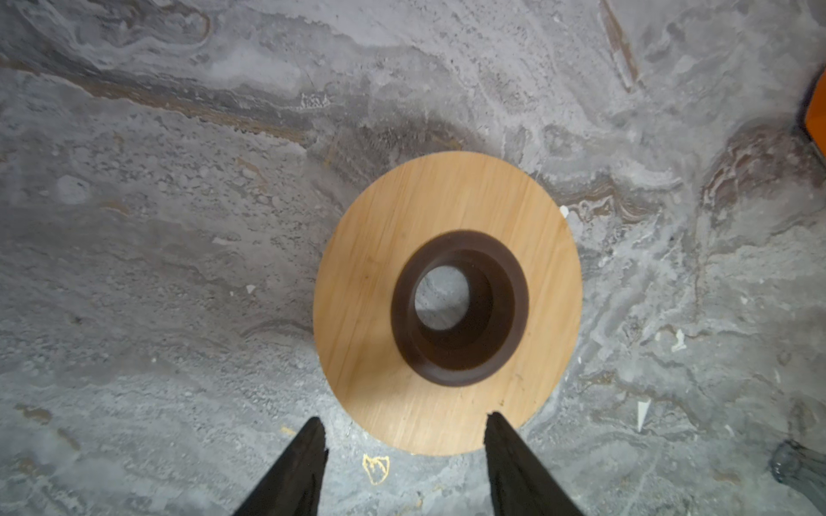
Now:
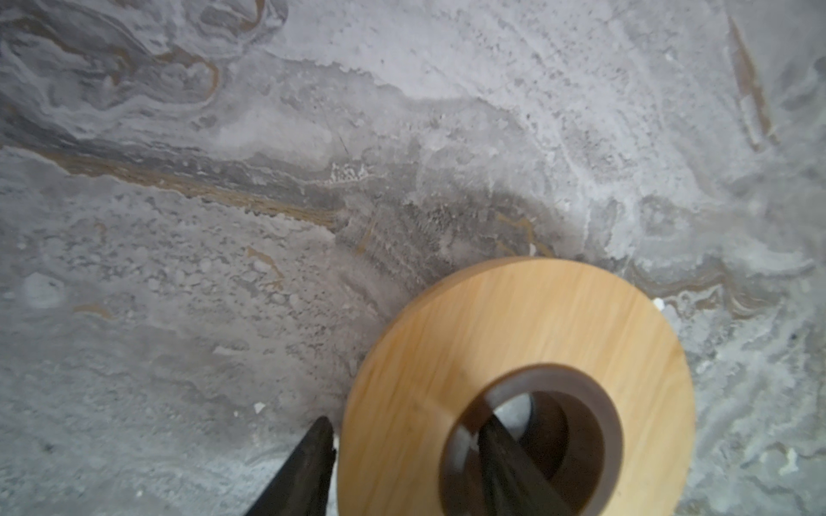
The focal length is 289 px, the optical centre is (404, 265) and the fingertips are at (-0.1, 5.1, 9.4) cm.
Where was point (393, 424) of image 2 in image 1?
[354, 272]
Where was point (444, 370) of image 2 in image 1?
[390, 232]
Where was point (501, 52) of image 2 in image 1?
[428, 12]
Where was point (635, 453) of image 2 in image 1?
[538, 302]
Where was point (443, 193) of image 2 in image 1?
[390, 119]
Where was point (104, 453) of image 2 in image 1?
[124, 324]
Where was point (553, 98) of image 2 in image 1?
[470, 48]
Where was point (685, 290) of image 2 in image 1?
[584, 199]
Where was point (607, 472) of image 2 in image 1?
[517, 316]
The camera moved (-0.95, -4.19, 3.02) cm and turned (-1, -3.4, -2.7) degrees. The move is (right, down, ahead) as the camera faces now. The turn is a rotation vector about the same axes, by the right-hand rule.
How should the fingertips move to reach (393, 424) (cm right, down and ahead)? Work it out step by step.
Same point in image 1: (354, 272)
Lens distortion: small
With the camera's turn undone = (354, 272) rotated by (1, 3.4, 2.7) degrees = (371, 265)
Shift in y = 265 - 424 = -159 px
Pixels from centre = 265 - 265 = 0 px
Depth = (focal length * move down - pixels from centre * move ahead) / shift = (289 * (-4.19) - 0 * 3.02) / (-159) = (-1210.91 - 0) / (-159) = -1210.91 / (-159) = 7.6 cm
Right of the camera ~ -0.3 cm
Down from the camera ~ 3.9 cm
Offset = (right, down, depth) - fingertips = (-0.3, 3.9, 7.6) - (-0.1, 5.1, 9.4) = (-0.2, -1.2, -1.8) cm
If I closed now, would that point be between the fingertips? no
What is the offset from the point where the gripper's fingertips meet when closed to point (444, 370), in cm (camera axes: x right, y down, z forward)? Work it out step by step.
Same point in image 1: (390, 232)
Lens distortion: small
With the camera's turn undone = (390, 232) rotated by (1, 3.4, 2.7) degrees = (409, 227)
Shift in y = 227 - 370 = -143 px
Pixels from centre = 227 - 265 = -38 px
Depth = (focal length * move down - pixels from centre * move ahead) / shift = (289 * (-4.19) - (-38) * 3.02) / (-143) = (-1210.91 - (-114.76)) / (-143) = -1096.15 / (-143) = 7.7 cm
Right of the camera ~ 1.1 cm
Down from the camera ~ 2.6 cm
Offset = (right, down, depth) - fingertips = (1.1, 2.6, 7.7) - (-0.1, 5.1, 9.4) = (1.2, -2.5, -1.7) cm
If I closed now, would that point be between the fingertips? no
